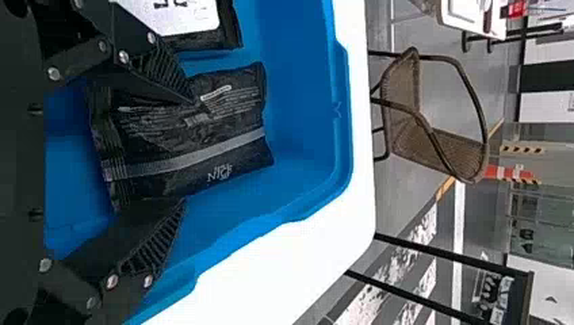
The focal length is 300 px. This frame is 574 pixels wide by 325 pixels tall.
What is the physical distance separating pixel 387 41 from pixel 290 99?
6.531ft

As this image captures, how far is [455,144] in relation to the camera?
1.38 metres

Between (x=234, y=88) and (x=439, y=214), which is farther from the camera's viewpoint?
(x=439, y=214)

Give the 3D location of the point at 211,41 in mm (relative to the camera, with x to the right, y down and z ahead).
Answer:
(-61, -92, 224)

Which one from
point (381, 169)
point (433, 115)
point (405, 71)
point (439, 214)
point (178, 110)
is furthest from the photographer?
point (439, 214)

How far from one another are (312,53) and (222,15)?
77 mm

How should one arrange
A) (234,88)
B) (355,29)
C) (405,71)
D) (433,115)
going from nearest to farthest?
(234,88)
(355,29)
(405,71)
(433,115)

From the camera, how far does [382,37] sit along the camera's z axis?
1936 mm

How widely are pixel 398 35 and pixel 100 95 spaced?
2.27 m

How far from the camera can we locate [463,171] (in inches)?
49.76

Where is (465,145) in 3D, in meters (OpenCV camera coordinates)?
(0.812, -0.074, 1.364)

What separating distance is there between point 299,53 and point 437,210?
10.908 feet

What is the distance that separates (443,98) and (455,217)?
1.61m

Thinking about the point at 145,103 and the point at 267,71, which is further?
the point at 267,71

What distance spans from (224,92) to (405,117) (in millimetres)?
1229

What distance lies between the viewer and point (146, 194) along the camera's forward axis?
0.21 m

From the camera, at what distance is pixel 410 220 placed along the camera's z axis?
2.63 meters

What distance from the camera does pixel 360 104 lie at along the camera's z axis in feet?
1.31

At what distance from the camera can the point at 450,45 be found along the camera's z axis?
2927 millimetres

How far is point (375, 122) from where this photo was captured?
205.7 centimetres

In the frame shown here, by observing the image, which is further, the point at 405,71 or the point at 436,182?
the point at 436,182

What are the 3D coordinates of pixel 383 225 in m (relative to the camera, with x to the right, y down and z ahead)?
(0.708, 0.490, 2.241)

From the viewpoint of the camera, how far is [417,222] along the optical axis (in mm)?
2735
